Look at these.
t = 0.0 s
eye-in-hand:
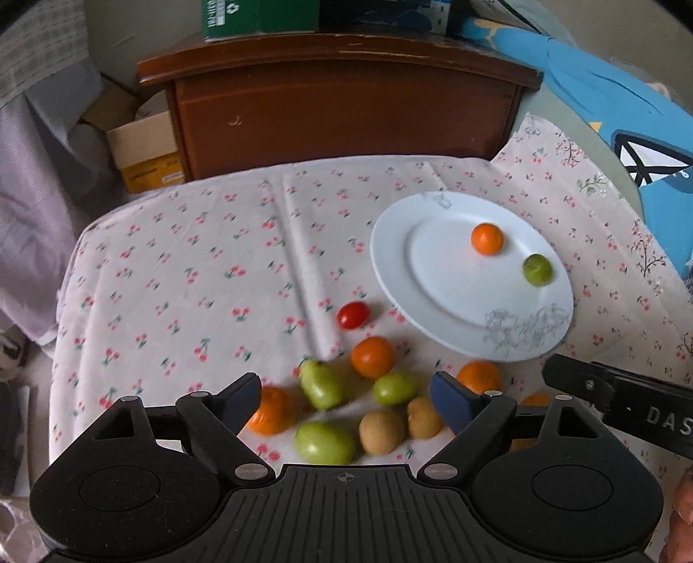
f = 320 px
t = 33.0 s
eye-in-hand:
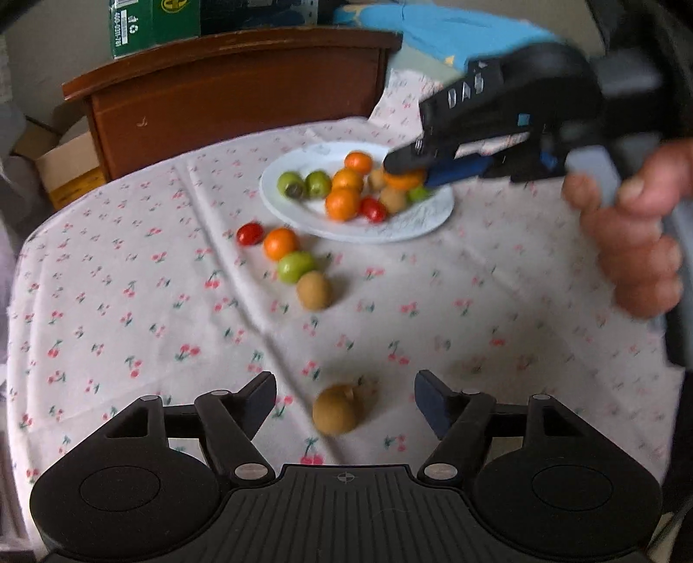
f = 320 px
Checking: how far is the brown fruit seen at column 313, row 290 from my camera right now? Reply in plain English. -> The brown fruit seen at column 313, row 290 sits about 217 millimetres away.
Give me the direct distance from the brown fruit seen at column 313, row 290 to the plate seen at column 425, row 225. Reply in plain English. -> Looks like 131 millimetres.
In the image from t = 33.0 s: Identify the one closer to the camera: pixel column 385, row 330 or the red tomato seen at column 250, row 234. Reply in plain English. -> I'd say pixel column 385, row 330.
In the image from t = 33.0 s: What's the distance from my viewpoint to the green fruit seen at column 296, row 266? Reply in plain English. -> It's about 231 millimetres away.
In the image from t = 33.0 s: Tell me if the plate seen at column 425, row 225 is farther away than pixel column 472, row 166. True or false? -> True.
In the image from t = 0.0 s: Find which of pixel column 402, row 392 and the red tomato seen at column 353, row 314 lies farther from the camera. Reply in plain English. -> The farther one is the red tomato seen at column 353, row 314.
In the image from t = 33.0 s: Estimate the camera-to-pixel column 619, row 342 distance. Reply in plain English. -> About 219 millimetres from the camera.
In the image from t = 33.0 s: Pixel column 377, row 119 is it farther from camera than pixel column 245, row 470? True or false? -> True.
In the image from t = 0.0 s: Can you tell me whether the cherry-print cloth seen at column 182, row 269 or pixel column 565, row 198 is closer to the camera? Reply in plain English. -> The closer one is the cherry-print cloth seen at column 182, row 269.
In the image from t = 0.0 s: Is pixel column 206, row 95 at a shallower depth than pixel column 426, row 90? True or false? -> True.
